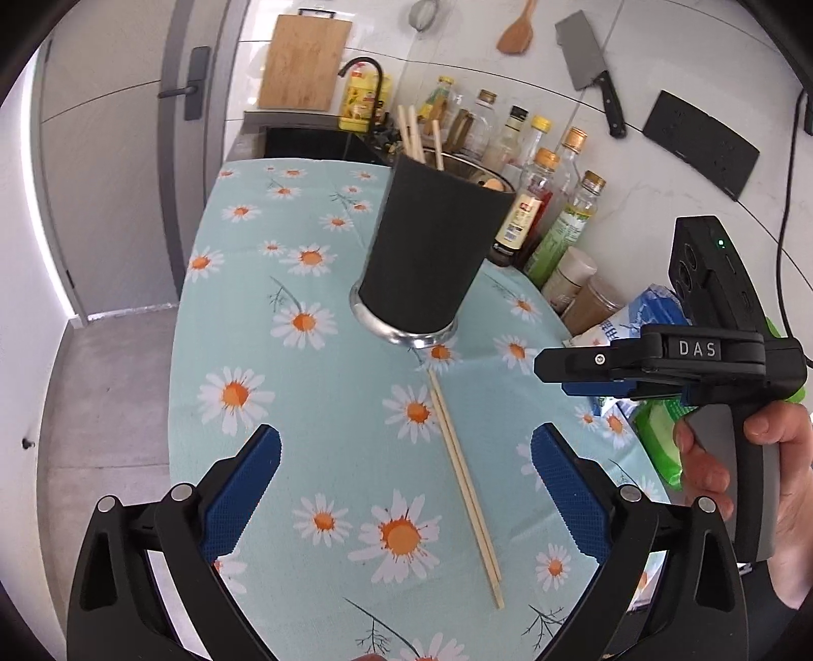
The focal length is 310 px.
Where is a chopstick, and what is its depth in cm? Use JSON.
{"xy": [452, 446], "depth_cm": 24.5}
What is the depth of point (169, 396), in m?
0.194
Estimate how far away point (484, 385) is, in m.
0.301
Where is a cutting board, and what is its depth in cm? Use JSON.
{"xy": [292, 83], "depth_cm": 73.0}
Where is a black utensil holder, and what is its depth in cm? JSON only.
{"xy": [438, 223], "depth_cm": 22.2}
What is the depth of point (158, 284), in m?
1.109
